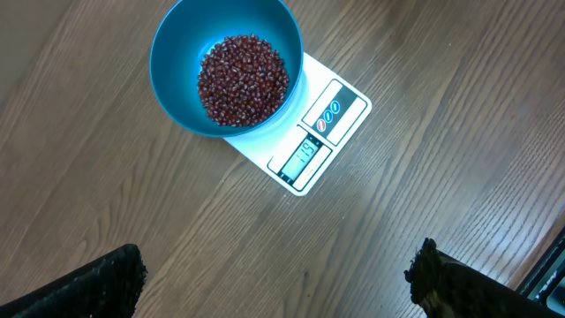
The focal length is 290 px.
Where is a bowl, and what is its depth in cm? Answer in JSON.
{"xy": [199, 22], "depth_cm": 33.6}
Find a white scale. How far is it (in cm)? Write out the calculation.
Pixel: (293, 147)
Edge pixels: (263, 169), (337, 75)
Apparent size = √((337 − 263)² + (169 − 75)²) = 120 px
True size ≈ 15.1 cm
Distance from the camera = focal length × true size ÷ apparent size = 290 × 15.1 ÷ 120 = 36.5 cm
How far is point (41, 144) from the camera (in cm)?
44.3
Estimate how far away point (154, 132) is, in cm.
41.4
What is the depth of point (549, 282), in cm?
31.9
